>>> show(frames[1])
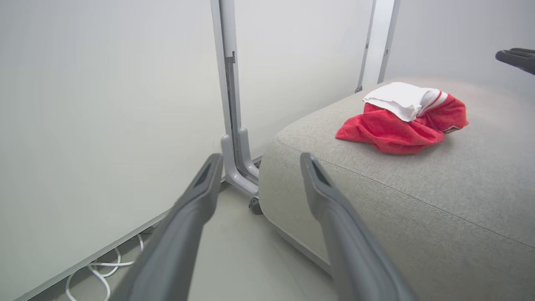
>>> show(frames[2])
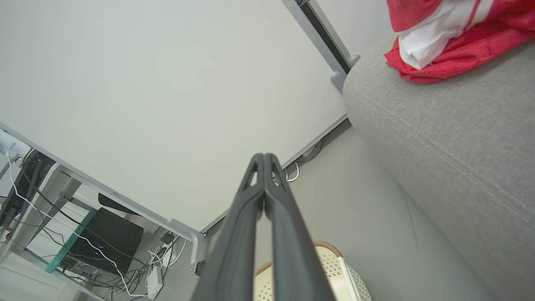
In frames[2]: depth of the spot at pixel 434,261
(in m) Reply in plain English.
Roughly 0.410 m.
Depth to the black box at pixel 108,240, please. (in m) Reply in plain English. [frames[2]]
1.739 m.
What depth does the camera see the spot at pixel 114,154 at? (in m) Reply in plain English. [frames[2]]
It's 0.785 m away.
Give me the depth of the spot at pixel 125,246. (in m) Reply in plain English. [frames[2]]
That's 1.821 m.
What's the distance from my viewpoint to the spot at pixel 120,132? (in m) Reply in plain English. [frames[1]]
It's about 0.468 m away.
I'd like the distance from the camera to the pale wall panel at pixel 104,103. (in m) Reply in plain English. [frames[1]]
Somewhere near 0.430 m.
